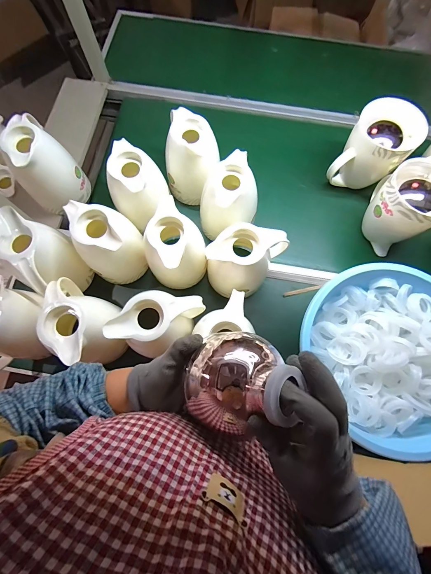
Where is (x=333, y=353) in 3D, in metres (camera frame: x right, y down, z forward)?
(0.257, 0.143, 0.580)

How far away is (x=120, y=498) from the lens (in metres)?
0.21

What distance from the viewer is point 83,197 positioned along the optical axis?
2.456ft

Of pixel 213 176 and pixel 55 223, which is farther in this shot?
pixel 55 223

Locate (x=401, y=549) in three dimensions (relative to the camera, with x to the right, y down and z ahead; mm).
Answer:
(169, 238, 242)

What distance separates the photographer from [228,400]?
306 millimetres

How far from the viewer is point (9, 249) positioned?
0.53 m

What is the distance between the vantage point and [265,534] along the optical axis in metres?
0.23

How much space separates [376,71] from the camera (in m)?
0.97

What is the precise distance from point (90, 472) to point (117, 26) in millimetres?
1308

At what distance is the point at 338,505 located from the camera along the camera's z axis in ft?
0.78

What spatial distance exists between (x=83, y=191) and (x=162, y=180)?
0.26m

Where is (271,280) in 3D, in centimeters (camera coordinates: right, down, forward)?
(14.8, -1.7, 70.7)

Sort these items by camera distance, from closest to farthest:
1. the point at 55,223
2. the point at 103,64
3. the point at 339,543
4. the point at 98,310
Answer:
the point at 339,543 < the point at 98,310 < the point at 55,223 < the point at 103,64

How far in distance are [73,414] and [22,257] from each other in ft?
1.12

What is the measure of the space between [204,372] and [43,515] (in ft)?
0.58

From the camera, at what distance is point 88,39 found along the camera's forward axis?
0.79 meters

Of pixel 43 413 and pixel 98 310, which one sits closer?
pixel 43 413

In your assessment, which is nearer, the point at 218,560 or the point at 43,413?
the point at 218,560

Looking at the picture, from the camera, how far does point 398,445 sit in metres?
0.50

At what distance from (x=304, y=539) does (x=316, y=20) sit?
196.4cm

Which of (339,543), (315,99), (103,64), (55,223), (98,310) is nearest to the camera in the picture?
(339,543)

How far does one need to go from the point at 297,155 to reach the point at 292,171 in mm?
51
